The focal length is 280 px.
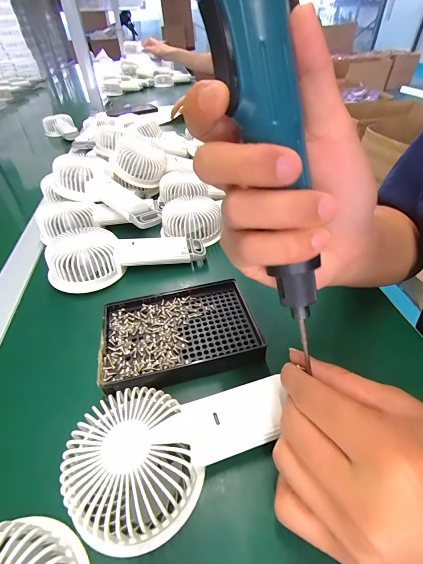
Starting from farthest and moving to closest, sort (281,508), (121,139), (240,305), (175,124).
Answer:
(175,124) → (121,139) → (240,305) → (281,508)

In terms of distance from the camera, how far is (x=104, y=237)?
328 millimetres

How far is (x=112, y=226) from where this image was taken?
407 millimetres

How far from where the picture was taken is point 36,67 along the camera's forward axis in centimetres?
127.2

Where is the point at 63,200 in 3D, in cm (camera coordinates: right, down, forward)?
(-20.7, -11.4, 39.0)

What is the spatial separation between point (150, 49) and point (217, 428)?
1471 mm

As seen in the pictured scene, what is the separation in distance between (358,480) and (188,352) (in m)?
0.152

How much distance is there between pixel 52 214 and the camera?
1.251ft

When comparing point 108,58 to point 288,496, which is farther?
point 108,58

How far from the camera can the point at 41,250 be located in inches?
15.20

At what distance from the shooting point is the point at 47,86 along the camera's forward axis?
4.389 ft

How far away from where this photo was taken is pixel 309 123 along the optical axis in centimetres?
14.4

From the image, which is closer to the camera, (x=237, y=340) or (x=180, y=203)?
(x=237, y=340)

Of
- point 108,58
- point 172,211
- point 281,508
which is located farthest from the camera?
point 108,58

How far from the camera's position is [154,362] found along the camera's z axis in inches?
9.26

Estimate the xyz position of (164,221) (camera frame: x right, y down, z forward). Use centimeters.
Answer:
(-6.4, -8.3, 37.9)

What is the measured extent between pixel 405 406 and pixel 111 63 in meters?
2.560

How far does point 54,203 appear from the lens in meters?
0.383

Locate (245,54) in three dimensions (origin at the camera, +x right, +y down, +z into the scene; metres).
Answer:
(0.016, -0.107, 0.131)

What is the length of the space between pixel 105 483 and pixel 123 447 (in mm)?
18

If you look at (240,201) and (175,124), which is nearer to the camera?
(240,201)

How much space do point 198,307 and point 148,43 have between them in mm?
1329

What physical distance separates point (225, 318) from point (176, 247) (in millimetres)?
116
